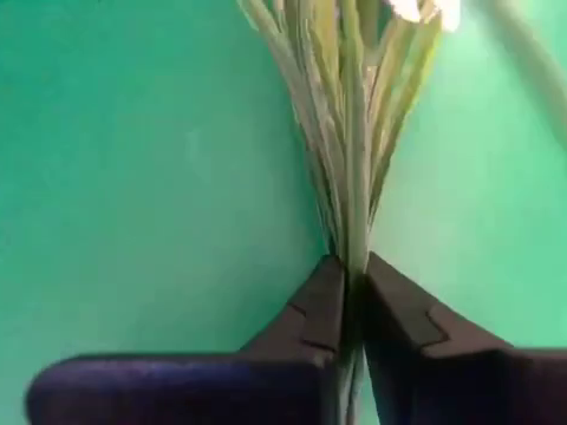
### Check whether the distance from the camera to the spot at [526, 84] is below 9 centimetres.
No.

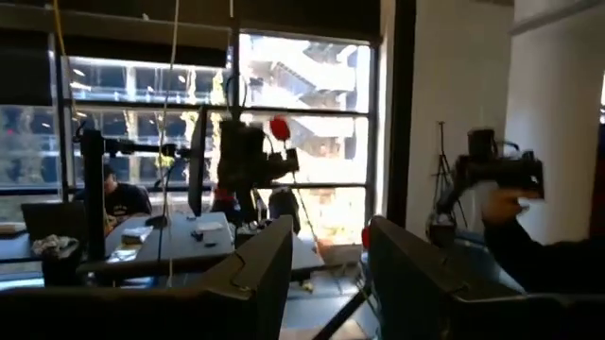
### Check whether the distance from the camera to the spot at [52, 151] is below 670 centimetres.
Yes.

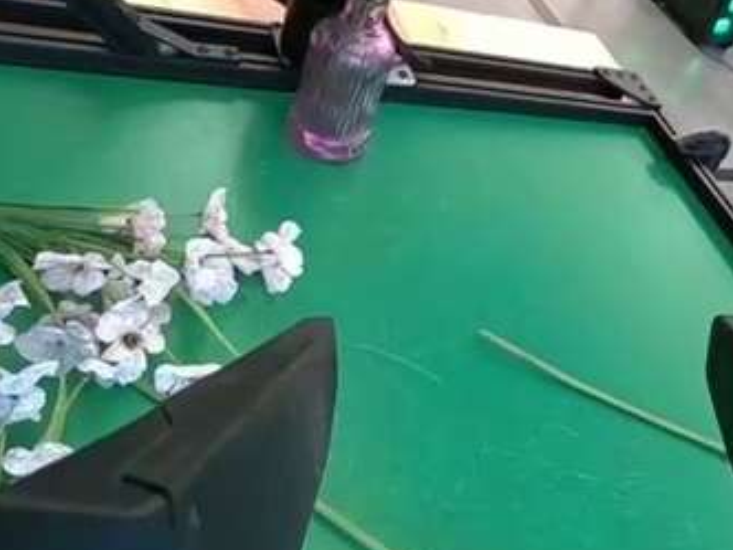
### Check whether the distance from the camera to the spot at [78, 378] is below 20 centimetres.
No.

